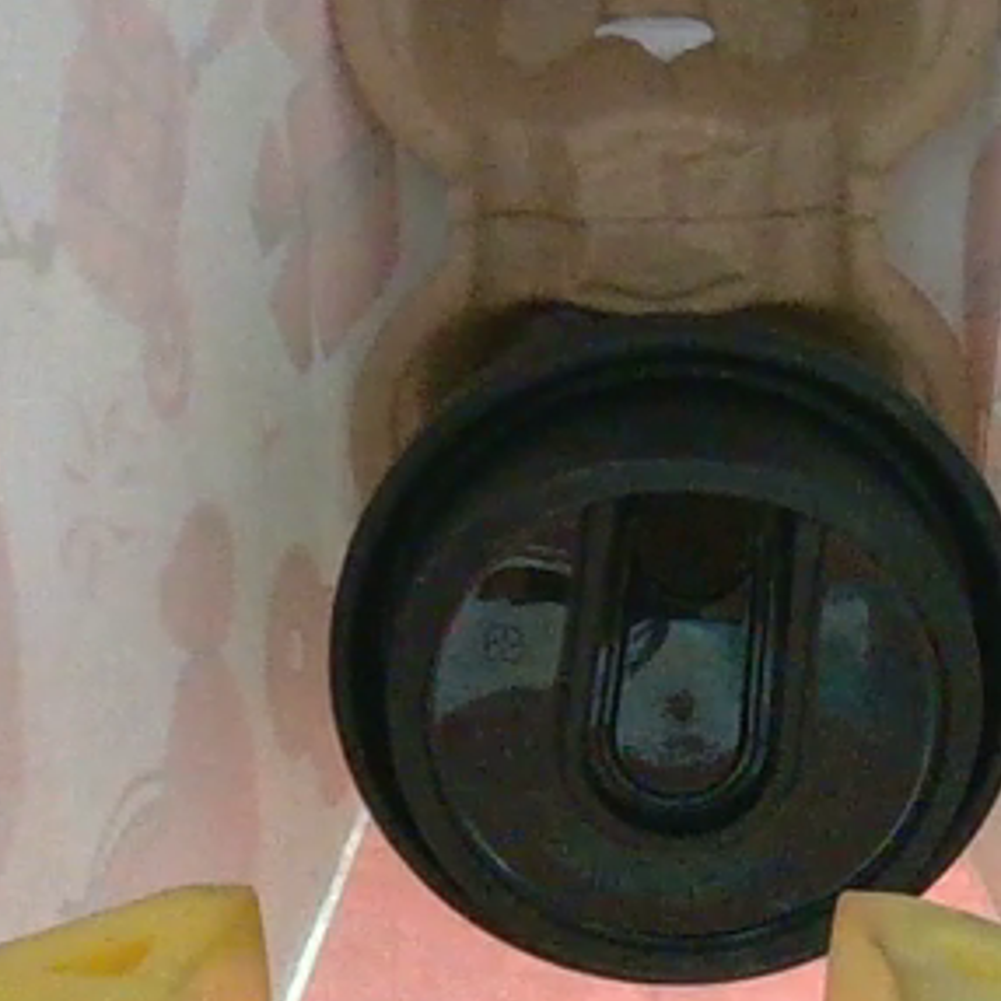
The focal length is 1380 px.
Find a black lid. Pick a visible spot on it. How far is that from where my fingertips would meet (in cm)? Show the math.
Where the fingertips would meet: at (552, 957), depth ≈ 9.4 cm
Black lid: at (684, 649), depth ≈ 16.6 cm
Ahead = object depth - fingertip depth = 16.6 - 9.4 = 7.2 cm
Right of the fingertips ≈ 1.7 cm
Down from the fingertips ≈ -1.2 cm
Distance = √(ahead² + right² + down²) = √(7.2² + 1.7² + (-1.2)²) = 7.5 cm
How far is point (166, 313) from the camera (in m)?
0.143
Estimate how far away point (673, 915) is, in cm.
17.4
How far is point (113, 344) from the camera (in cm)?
13.0
